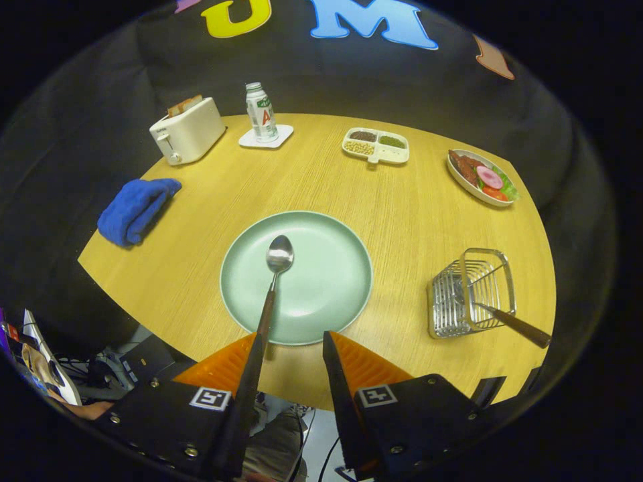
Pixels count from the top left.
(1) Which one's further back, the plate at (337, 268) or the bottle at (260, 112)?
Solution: the bottle
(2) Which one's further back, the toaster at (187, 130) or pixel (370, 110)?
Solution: pixel (370, 110)
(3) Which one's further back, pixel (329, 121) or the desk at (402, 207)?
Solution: pixel (329, 121)
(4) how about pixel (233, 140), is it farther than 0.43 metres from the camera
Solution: yes
